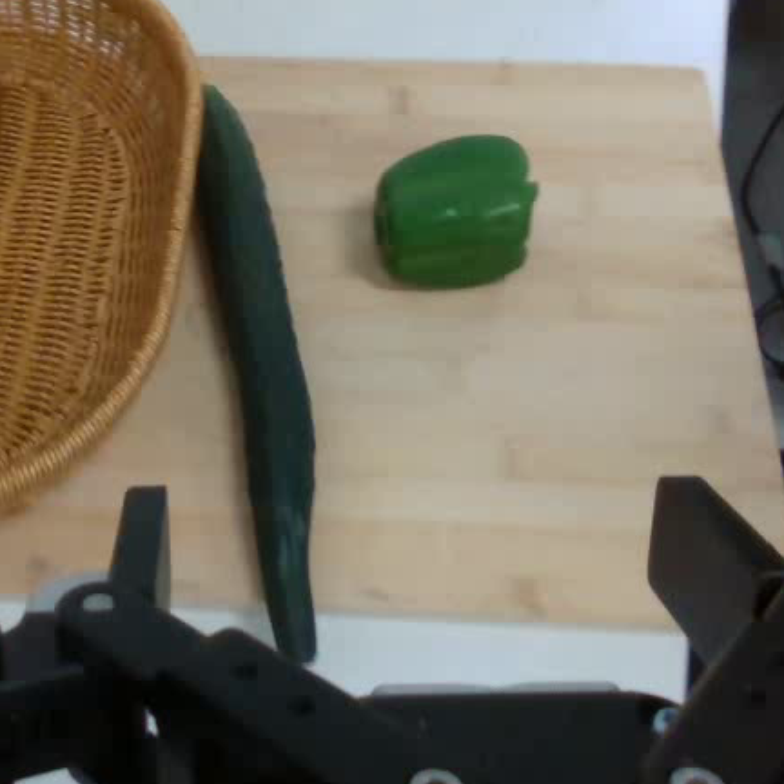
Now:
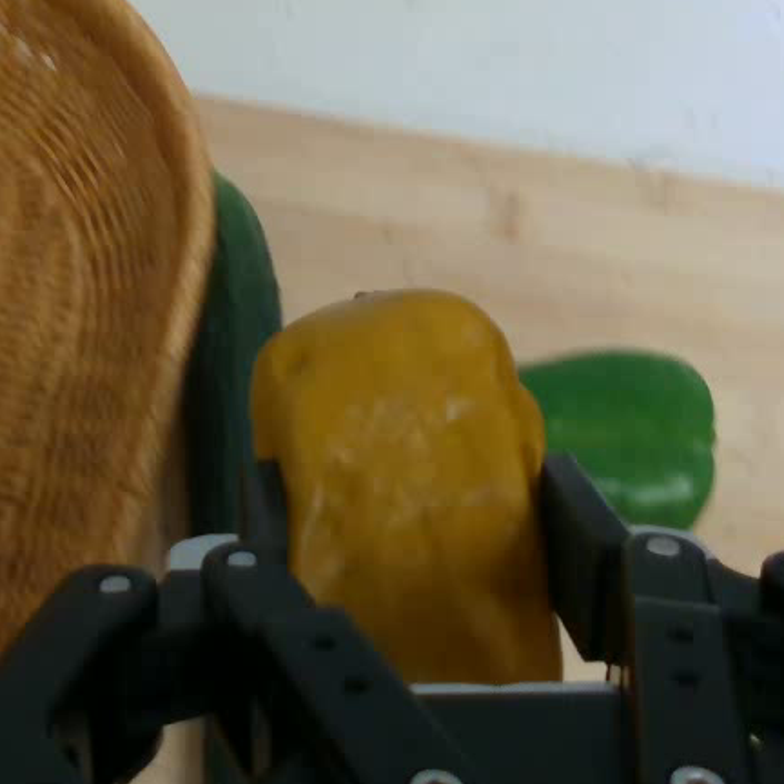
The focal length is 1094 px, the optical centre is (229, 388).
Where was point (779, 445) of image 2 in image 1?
[600, 210]
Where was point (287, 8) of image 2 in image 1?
[240, 3]
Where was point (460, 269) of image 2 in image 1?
[374, 135]
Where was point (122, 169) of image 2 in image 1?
[145, 93]
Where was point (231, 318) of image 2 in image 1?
[225, 157]
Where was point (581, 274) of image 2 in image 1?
[455, 129]
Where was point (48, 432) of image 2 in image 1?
[119, 252]
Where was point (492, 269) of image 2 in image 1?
[396, 133]
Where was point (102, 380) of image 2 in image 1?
[149, 216]
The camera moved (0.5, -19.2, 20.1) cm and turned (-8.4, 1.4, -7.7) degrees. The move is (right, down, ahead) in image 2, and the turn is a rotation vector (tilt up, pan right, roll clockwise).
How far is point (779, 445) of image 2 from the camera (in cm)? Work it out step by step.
Match in image 1: (600, 210)
Lens distortion: small
With the camera's turn undone = (600, 210) rotated by (8.4, -1.4, 7.7) degrees = (614, 95)
Shift in y = 95 - 445 = -350 px
Pixels from centre = 95 - 388 = -293 px
Depth = (focal length * move down - pixels from centre * move ahead) / shift = (1094 * (-19.2) - (-293) * 20.1) / (-350) = (-21004.8 - (-5889.3)) / (-350) = -15115.5 / (-350) = 43.2 cm
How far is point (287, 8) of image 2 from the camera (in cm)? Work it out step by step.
Match in image 1: (240, 3)
Lens distortion: small
With the camera's turn undone = (240, 3) rotated by (8.4, -1.4, 7.7) degrees = (279, -184)
Shift in y = -184 - 8 = -192 px
Pixels from centre = -184 - 388 = -572 px
Depth = (focal length * move down - pixels from centre * move ahead) / shift = (1094 * (-19.2) - (-572) * 20.1) / (-192) = (-21004.8 - (-11497.2)) / (-192) = -9507.6 / (-192) = 49.5 cm
